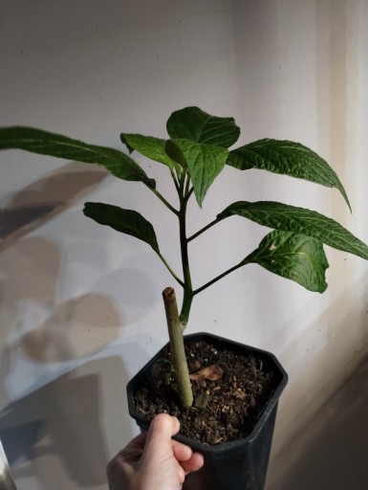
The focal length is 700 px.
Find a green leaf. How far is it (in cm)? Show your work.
Location: (286, 162)
Edges: (230, 151), (338, 178)
Span in pixels = √((338 - 230)² + (178 - 151)²) = 111 px
Actual span ≈ 7.6 cm
Depth = focal length × actual span / span in pixels = 700 × 7.6 / 111 = 47.9 cm
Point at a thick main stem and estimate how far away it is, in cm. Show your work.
Location: (178, 347)
Edges: (167, 287), (187, 407)
Span in pixels = √((187 - 167)² + (407 - 287)²) = 122 px
Actual span ≈ 9.4 cm
Depth = focal length × actual span / span in pixels = 700 × 9.4 / 122 = 53.9 cm
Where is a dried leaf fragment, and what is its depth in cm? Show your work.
Location: (207, 373)
Edges: (189, 376), (222, 370)
Span in pixels = √((222 - 189)² + (376 - 370)²) = 34 px
Actual span ≈ 2.8 cm
Depth = focal length × actual span / span in pixels = 700 × 2.8 / 34 = 57.6 cm
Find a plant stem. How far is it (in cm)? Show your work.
Location: (184, 264)
Edges: (183, 194), (184, 327)
Span in pixels = √((184 - 183)² + (327 - 194)²) = 133 px
Actual span ≈ 10.1 cm
Depth = focal length × actual span / span in pixels = 700 × 10.1 / 133 = 53.2 cm
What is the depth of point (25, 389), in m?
0.638
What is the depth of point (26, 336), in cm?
61.8
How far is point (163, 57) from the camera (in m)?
0.602
